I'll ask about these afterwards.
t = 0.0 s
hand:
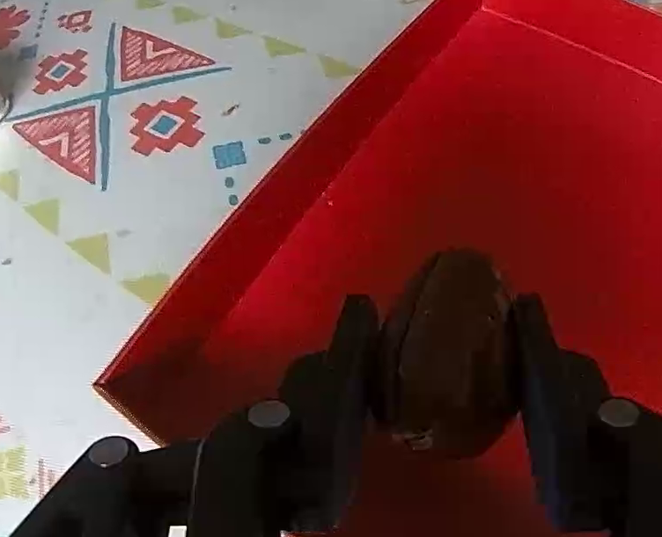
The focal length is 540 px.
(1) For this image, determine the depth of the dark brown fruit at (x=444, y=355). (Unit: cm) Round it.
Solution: roughly 10 centimetres
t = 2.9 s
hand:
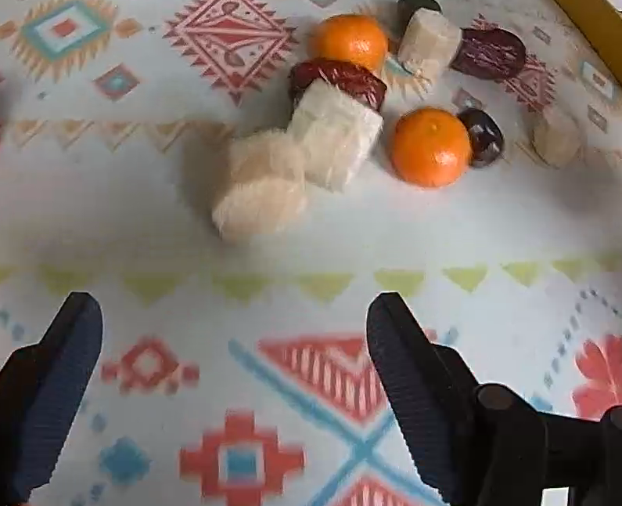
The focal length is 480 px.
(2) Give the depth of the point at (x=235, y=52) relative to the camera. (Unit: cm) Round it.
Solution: roughly 23 centimetres
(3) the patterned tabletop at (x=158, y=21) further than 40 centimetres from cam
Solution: no
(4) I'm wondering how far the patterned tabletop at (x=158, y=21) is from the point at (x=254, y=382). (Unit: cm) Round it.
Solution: roughly 19 centimetres
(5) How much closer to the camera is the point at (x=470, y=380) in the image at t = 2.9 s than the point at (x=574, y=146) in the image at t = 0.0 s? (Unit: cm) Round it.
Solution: 10 centimetres
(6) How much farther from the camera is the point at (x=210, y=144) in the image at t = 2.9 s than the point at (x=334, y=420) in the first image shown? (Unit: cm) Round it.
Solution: 11 centimetres
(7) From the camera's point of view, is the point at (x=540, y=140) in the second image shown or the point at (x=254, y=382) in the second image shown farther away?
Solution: the point at (x=540, y=140) in the second image shown
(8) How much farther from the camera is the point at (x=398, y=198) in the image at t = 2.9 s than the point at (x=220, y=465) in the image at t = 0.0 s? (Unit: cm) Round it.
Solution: 13 centimetres
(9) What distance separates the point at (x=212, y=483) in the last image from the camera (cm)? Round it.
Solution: roughly 13 centimetres
